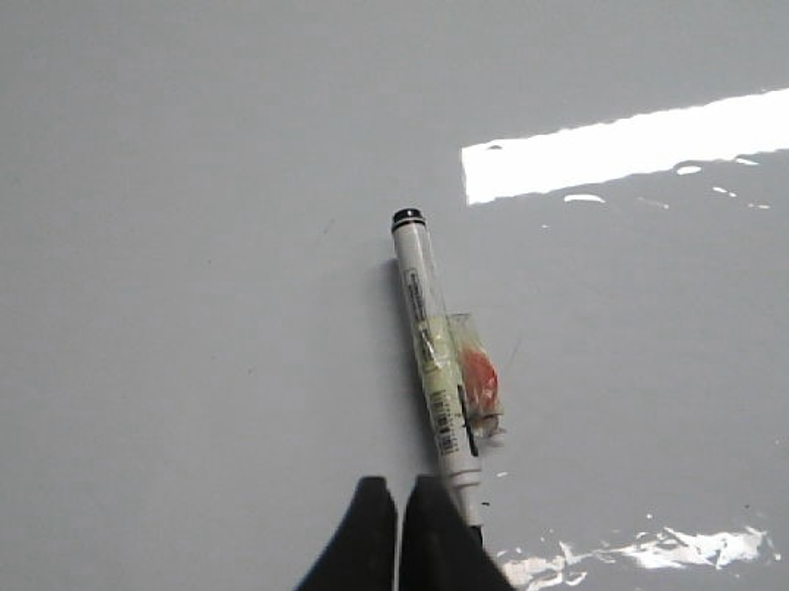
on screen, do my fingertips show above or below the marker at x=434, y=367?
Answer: Below
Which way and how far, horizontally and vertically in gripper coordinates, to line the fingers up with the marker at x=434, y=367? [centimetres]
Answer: 1.6 centimetres right, 4.2 centimetres down
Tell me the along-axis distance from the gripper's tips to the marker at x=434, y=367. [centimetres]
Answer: Approx. 15.6 centimetres
